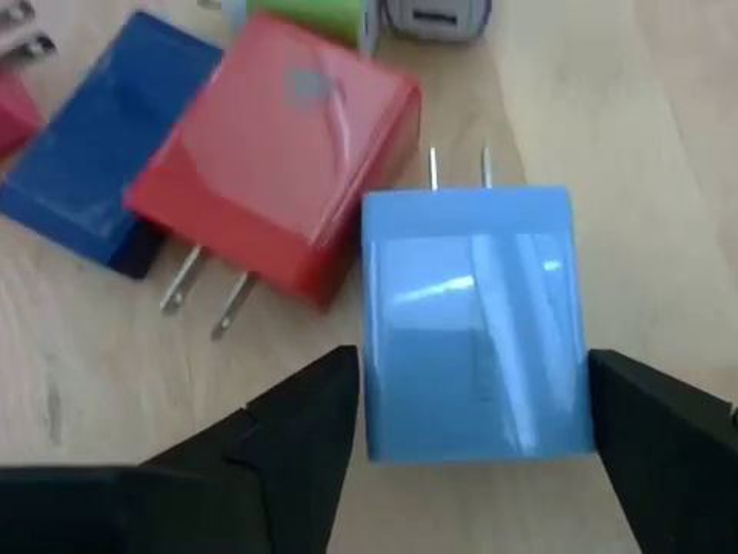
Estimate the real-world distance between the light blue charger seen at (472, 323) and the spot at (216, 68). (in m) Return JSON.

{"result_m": 0.079}

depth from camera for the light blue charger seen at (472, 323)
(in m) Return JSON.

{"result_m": 0.096}

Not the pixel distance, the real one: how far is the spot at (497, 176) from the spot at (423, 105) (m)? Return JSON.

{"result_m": 0.029}

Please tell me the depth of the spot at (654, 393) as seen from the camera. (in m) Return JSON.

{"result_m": 0.074}

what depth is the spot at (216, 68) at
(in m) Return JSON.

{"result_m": 0.114}

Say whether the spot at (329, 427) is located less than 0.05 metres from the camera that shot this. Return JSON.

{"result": false}

